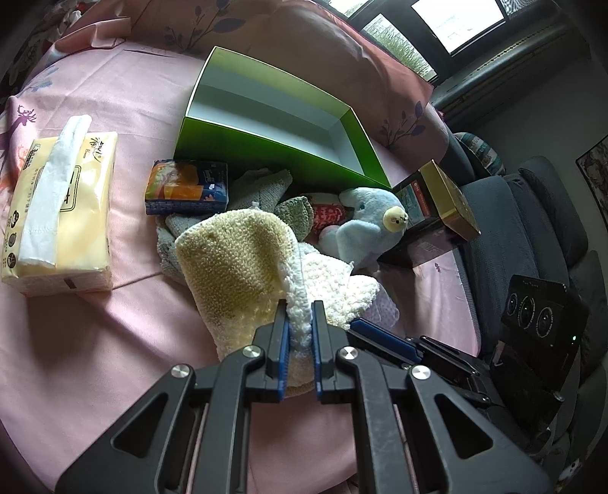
Let me know the depth of pixel (354,363).
Roughly 2.8 inches
Of pixel (303,81) and pixel (369,193), which one is farther from the camera?
Pixel (303,81)
Find the depth of pixel (143,361).
Roughly 4.7 inches
Is pixel (423,72) more distant from the camera than 90 inches? (Y/N)
N
For the log: distance between pixel (303,81) and pixel (369,193)?
Roughly 9.1 inches
